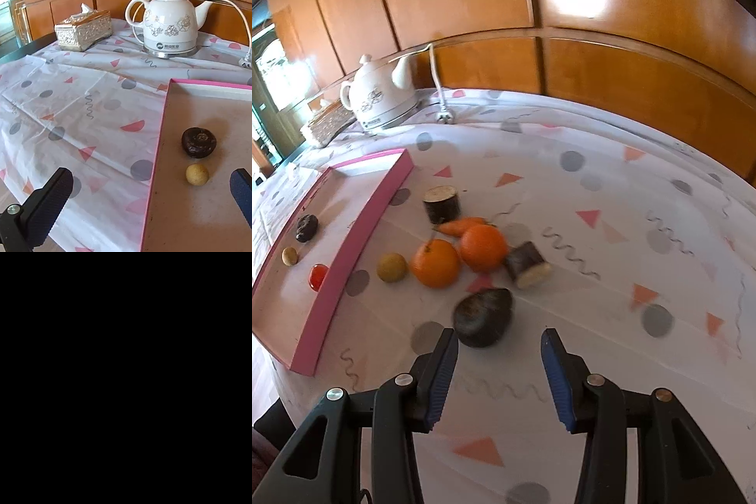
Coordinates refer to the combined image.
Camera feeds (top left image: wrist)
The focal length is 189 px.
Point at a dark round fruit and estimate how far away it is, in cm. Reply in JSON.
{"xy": [199, 142], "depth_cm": 22.7}
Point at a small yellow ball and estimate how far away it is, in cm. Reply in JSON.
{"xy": [197, 175], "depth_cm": 19.3}
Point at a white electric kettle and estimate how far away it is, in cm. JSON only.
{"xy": [171, 24], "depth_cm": 41.8}
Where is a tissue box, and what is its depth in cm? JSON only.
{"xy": [83, 30], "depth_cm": 51.2}
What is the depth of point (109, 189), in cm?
20.5
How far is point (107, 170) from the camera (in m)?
0.23
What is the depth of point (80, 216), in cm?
18.0
